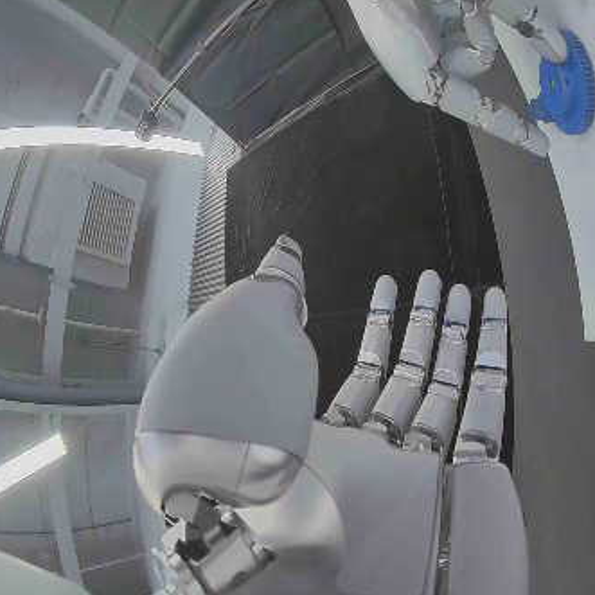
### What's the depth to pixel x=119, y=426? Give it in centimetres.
185.6 centimetres

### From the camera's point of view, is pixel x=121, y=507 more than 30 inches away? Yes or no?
yes

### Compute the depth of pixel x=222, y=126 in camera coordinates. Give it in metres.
1.286 metres

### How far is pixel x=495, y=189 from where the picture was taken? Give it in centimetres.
30.2 centimetres

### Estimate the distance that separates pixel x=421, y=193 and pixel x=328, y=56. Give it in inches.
29.2 inches

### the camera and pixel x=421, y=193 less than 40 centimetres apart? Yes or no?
no

